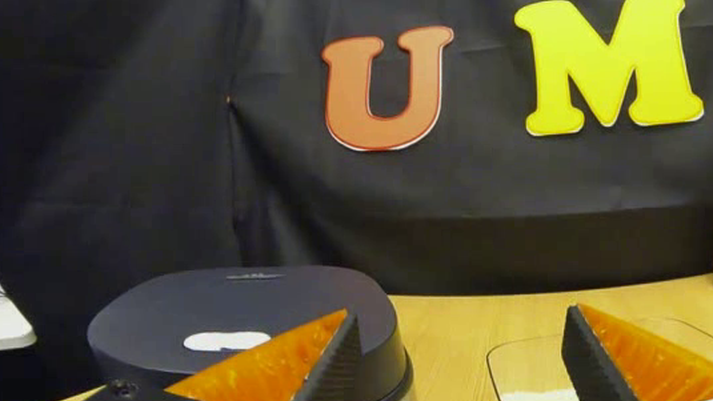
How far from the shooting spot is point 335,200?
94.2cm

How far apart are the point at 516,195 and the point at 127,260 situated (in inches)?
35.68

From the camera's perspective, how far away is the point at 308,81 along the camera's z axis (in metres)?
0.989

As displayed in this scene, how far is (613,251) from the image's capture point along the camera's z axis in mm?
682

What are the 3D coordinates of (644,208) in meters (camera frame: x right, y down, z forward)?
(0.503, 0.033, 0.627)

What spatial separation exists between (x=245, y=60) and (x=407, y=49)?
47.7 centimetres

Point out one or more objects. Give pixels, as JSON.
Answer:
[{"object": "black rice cooker", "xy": [245, 320]}]

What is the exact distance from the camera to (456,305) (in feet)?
2.534

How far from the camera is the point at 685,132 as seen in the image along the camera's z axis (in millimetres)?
561

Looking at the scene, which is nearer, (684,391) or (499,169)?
(684,391)

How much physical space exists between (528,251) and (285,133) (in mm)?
624

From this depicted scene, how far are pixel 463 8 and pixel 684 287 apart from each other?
2.567 ft

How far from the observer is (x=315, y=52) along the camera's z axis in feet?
3.250

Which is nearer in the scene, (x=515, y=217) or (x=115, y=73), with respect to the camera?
(x=515, y=217)

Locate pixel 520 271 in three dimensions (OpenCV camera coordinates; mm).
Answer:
(310, 165, 773)

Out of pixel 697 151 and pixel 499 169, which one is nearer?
pixel 697 151

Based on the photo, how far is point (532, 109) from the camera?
0.713 m

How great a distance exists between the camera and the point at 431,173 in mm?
829
